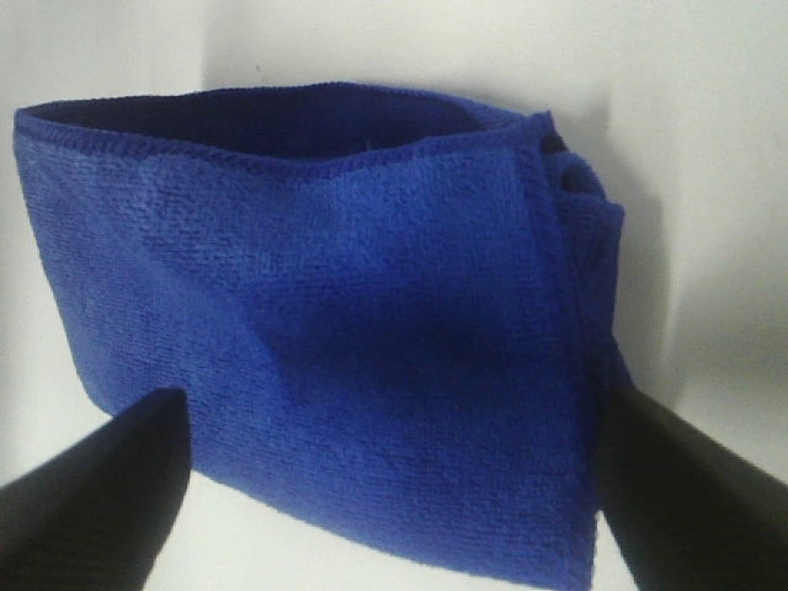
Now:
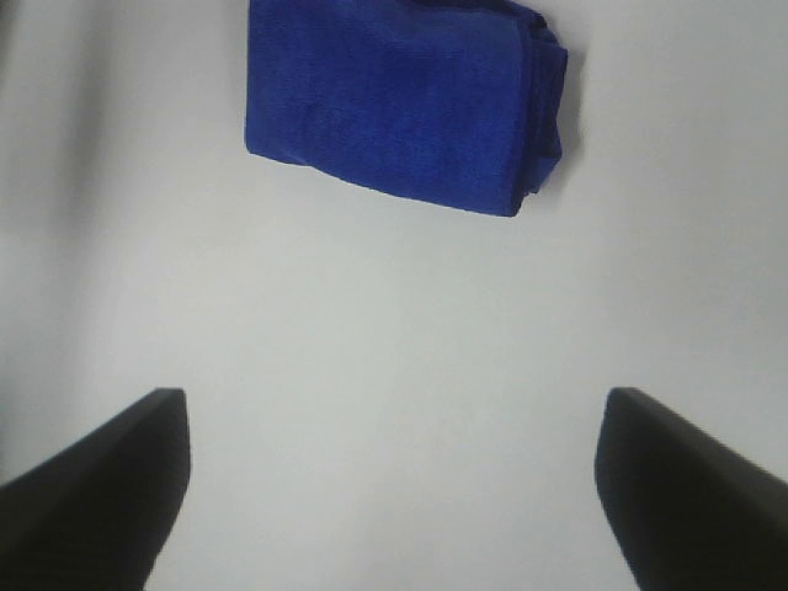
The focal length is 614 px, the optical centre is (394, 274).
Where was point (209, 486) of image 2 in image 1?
out of view
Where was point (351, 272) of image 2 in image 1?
[305, 561]
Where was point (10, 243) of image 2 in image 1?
out of view
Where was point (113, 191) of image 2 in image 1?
[17, 407]
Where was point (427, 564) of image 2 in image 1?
out of view
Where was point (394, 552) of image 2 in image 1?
out of view
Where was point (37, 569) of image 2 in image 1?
on the gripper
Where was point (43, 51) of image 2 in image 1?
out of view
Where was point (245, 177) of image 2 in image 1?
hidden
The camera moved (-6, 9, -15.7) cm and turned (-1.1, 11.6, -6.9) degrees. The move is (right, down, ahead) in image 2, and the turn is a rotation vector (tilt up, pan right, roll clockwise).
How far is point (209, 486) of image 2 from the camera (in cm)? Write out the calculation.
Same point in image 1: out of view, so can't triangulate
Estimated depth: about 42.1 cm
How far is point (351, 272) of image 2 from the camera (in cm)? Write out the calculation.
Same point in image 1: (305, 561)
Lens distortion: small
Corrected for the turn = (305, 561) rotated by (1.1, -11.6, 6.9) degrees = (138, 542)
Disparity in y = 542 - 272 = 270 px
Pixels from centre = 542 - 274 = 268 px
Depth = (focal length * move down - pixels from centre * move ahead) / disparity = (614 * 9 - 268 * (-15.7)) / 270 = (5526 - (-4207.6)) / 270 = 9733.6 / 270 = 36.1 cm
